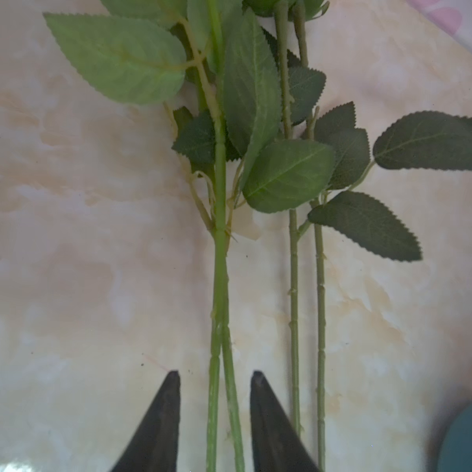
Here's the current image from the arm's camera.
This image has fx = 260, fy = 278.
My fingers vs the stem seen at (295, 341): how far apart, left to right? Answer in m. Return JSON. Use signs: + is right.
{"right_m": 0.050}

How far away along the pointing direction is the stem seen at (295, 341) from the gripper fingertips? Answer in m. Return JSON.
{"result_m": 0.052}

